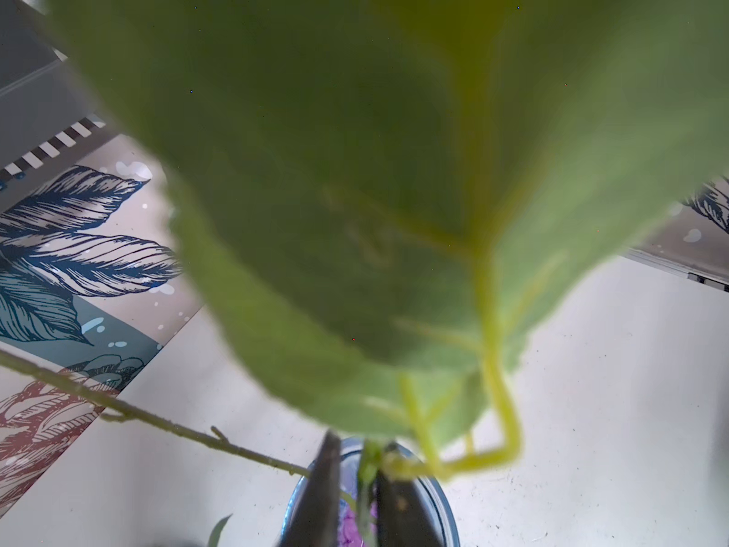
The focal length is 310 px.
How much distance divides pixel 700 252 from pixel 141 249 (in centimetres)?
84.9

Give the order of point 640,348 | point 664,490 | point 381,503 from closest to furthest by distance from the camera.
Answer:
1. point 381,503
2. point 664,490
3. point 640,348

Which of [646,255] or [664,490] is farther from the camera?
[646,255]

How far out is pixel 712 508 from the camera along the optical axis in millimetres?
323

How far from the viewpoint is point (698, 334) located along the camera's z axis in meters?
0.408

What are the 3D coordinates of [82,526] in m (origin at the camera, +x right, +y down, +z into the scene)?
(-0.368, 0.309, 0.398)

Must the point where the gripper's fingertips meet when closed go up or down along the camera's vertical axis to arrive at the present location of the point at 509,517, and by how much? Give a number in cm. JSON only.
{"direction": "down", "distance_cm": 19.6}

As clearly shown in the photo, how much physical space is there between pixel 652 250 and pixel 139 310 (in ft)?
2.761

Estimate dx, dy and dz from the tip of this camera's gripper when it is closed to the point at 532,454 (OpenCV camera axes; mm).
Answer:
(199, 147, 272)

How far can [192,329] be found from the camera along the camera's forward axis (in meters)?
0.537

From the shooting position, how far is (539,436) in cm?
37.5

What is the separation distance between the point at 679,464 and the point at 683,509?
0.040 meters

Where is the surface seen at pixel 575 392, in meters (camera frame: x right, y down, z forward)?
(0.263, 0.138, 0.395)

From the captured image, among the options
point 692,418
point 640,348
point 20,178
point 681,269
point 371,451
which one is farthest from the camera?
point 681,269

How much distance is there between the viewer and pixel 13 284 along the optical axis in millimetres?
361

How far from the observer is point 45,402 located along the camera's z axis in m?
0.432

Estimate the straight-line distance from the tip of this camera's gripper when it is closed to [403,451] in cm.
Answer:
2.3

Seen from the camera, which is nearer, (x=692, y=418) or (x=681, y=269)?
(x=692, y=418)

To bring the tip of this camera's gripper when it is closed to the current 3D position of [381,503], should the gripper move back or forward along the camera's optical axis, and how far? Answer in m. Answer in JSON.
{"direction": "back", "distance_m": 0.026}

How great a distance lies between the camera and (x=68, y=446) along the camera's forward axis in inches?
18.05

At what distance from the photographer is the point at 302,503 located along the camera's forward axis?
0.068 metres

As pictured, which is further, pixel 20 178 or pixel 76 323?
pixel 76 323

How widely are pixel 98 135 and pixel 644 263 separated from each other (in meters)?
0.692

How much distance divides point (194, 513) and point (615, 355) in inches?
22.42

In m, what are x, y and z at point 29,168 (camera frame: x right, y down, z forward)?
(-0.253, -0.074, 0.224)

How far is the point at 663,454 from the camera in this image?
1.148 ft

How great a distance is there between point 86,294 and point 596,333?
0.710m
